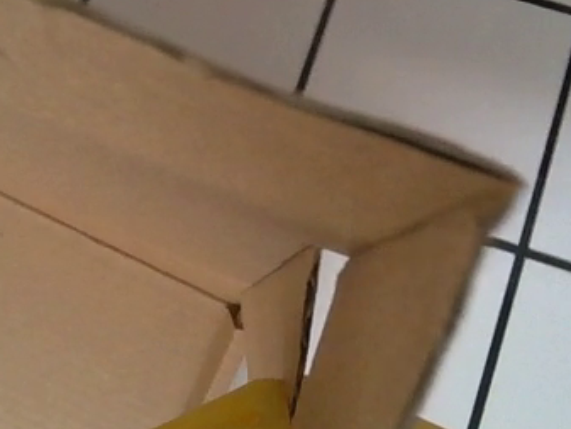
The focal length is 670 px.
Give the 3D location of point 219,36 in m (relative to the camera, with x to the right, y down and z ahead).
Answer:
(-0.027, -0.074, 0.273)

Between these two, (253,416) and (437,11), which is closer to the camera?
(253,416)

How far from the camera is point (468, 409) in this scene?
0.815 feet

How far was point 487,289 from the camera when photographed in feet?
0.832

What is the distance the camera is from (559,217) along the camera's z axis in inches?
10.08

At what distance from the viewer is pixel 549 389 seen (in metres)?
0.248

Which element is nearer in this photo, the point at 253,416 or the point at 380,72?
the point at 253,416

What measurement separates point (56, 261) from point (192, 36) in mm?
106

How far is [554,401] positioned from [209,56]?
186 millimetres

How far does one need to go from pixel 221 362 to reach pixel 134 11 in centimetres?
14.8

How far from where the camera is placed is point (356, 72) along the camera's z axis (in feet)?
0.878

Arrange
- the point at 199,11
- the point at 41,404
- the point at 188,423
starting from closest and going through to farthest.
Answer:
the point at 188,423, the point at 41,404, the point at 199,11

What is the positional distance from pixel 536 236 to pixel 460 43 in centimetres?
8.2

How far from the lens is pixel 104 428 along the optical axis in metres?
0.252

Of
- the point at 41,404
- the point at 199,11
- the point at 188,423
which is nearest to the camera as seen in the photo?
the point at 188,423

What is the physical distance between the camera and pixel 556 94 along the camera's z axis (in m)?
0.263

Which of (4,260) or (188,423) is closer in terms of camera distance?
(188,423)

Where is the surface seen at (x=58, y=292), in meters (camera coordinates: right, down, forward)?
(-0.088, 0.030, 0.259)

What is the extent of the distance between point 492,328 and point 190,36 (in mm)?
165

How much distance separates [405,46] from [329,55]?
3.1 cm

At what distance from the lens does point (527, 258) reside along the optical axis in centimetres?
25.5

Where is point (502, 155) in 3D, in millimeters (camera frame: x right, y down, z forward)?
(84, -23, 260)

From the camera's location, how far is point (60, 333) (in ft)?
0.843
